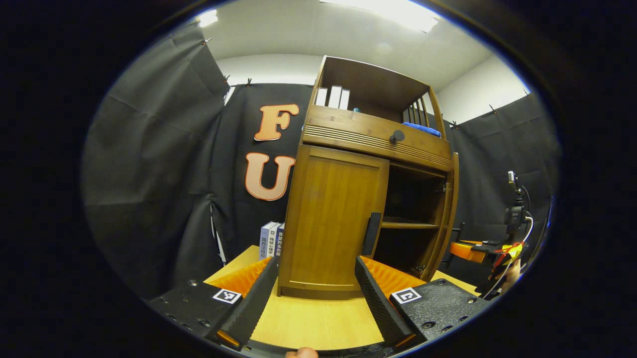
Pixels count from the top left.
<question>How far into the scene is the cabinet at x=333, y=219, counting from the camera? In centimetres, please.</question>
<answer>About 43.7 cm.</answer>
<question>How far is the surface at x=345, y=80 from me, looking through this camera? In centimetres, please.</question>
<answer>Maybe 69.4 cm.</answer>
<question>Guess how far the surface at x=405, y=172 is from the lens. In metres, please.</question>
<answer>It's roughly 0.518 m from the lens.</answer>
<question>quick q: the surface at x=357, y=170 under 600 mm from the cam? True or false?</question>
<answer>True</answer>
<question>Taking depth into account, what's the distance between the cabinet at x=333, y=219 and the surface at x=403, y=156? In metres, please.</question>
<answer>About 0.307 m.</answer>
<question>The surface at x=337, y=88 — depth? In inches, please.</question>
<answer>Somewhere near 21.6 in.</answer>
